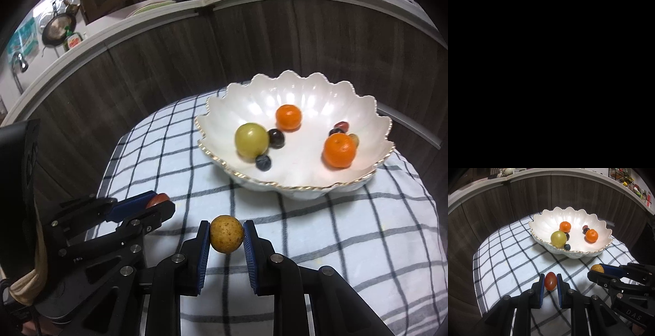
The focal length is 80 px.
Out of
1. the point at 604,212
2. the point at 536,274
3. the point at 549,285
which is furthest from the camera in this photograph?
the point at 604,212

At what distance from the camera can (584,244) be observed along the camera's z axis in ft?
0.814

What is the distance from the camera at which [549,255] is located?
0.235 metres

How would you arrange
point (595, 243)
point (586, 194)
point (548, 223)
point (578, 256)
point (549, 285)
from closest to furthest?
1. point (549, 285)
2. point (578, 256)
3. point (595, 243)
4. point (548, 223)
5. point (586, 194)

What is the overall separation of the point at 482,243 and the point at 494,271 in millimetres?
214

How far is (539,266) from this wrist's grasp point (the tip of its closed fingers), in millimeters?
85

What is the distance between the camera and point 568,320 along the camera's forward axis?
0.393ft

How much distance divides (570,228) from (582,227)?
7.0 centimetres

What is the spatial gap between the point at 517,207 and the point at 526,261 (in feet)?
2.043

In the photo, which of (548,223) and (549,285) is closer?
(549,285)

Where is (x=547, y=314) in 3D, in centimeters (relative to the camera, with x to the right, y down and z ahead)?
(-0.6, 12.2, 13.2)

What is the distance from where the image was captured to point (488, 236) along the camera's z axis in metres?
0.416

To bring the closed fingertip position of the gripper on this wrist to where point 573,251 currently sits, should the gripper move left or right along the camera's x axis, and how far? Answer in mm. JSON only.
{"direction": "right", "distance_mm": 46}

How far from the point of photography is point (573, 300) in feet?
0.214

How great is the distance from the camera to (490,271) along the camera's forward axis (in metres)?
0.193

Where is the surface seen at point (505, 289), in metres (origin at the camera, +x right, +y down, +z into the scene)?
(-0.112, 0.085, 0.164)

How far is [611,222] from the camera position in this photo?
1.663 ft

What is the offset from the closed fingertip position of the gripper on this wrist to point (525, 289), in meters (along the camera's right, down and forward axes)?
(-0.060, 0.044, 0.039)

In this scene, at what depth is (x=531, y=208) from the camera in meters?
0.581

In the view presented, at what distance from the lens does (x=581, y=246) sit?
0.241 metres

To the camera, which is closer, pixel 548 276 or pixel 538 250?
pixel 548 276

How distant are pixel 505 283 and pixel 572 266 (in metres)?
0.186

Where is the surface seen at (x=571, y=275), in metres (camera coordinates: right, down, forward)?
(0.053, 0.050, 0.191)

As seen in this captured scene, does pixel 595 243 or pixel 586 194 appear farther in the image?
pixel 586 194

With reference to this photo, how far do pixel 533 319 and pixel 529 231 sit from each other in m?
0.308

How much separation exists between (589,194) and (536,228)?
0.497m

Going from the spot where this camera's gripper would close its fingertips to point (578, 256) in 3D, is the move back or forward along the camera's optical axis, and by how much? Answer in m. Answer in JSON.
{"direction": "forward", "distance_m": 0.036}
